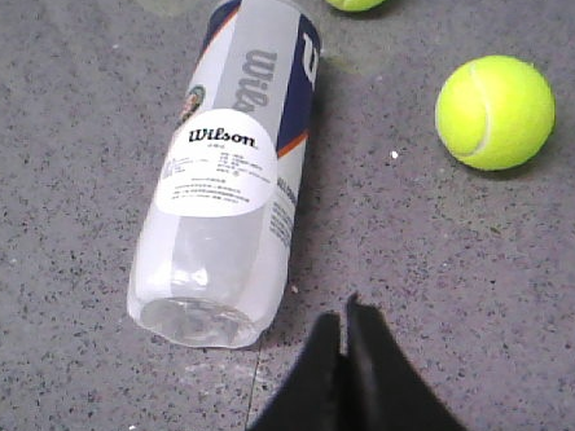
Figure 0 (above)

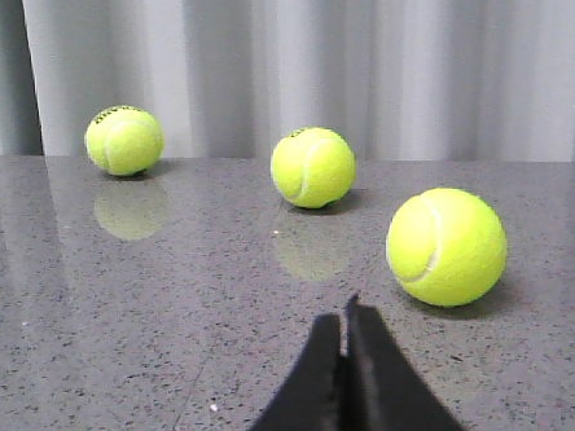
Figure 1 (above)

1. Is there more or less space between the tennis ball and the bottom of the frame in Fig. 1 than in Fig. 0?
Less.
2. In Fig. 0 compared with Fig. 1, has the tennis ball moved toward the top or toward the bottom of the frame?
Toward the top.
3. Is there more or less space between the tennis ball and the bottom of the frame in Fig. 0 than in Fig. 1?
More.
